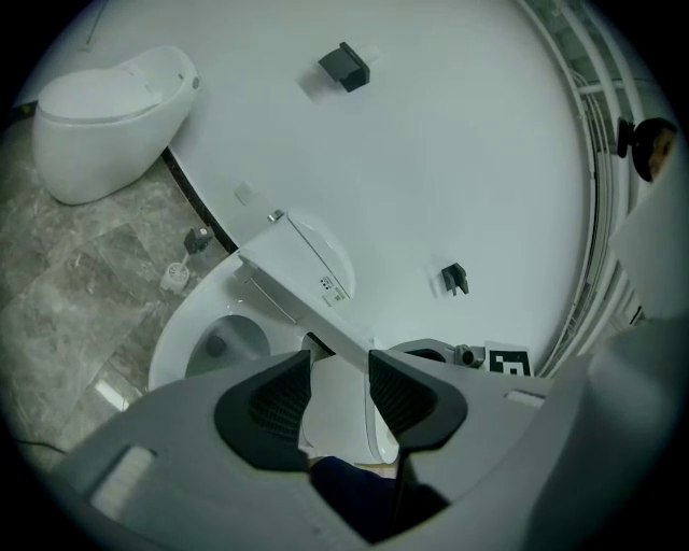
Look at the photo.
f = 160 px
The camera's distance to the surface at x=441, y=329 is greater than its distance to the surface at x=338, y=375 by 21 centimetres.
Out of the surface at x=303, y=161 and the surface at x=407, y=383, closest to the camera is the surface at x=407, y=383.
In this photo, of the surface at x=269, y=172 and the surface at x=401, y=301, the more distant one is the surface at x=401, y=301.
The 3D distance between the surface at x=338, y=375 and the surface at x=303, y=161 comes to 117 centimetres.
The surface at x=401, y=301 and the surface at x=269, y=172 sit about 103 centimetres from each other.
In camera coordinates, the surface at x=425, y=215 has a depth of 73 centimetres.
